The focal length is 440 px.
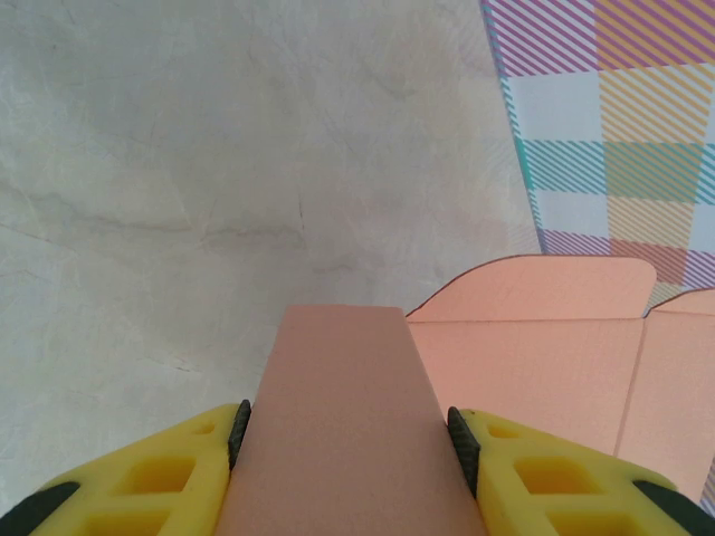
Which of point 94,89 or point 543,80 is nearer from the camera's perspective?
point 94,89

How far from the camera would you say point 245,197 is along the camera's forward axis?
24.4 centimetres

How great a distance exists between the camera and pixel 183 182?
21.6 cm

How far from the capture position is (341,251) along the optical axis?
313 millimetres

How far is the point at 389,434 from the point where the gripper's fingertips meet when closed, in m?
0.02

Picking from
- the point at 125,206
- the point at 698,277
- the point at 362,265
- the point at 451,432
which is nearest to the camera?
the point at 451,432

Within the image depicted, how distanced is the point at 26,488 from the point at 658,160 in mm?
572

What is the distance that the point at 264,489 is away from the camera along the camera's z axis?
0.217 ft

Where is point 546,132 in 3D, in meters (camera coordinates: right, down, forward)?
(0.222, -0.155, 0.494)

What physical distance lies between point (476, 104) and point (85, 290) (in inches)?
14.11

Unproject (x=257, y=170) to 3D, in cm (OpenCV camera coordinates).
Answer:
(-5.2, -5.6, 24.6)

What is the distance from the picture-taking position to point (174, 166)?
211 mm

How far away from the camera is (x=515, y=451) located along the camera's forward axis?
7.1 cm

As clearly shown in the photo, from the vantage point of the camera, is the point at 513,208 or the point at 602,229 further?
the point at 602,229

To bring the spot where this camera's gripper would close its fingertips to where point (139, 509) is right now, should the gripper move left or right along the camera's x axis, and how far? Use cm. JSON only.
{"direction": "left", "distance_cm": 2.8}

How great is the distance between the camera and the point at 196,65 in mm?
207

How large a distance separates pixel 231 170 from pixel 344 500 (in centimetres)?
20.0

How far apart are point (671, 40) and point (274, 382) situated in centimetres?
43.6

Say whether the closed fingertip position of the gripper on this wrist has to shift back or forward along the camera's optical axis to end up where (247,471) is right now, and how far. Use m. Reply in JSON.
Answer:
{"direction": "back", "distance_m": 0.025}

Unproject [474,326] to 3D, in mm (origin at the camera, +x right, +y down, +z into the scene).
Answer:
(44, 21, 158)

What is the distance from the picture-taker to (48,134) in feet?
0.56

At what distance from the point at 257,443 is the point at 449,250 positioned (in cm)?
37.5

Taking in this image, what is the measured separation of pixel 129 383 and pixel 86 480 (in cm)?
17.2

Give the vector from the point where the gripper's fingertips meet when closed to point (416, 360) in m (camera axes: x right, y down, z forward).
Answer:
(0.015, -0.014, 0.011)

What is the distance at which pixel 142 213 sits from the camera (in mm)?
204

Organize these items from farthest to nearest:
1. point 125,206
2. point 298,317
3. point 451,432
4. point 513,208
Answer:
point 513,208 > point 125,206 > point 298,317 > point 451,432

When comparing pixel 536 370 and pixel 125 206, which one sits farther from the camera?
pixel 125 206
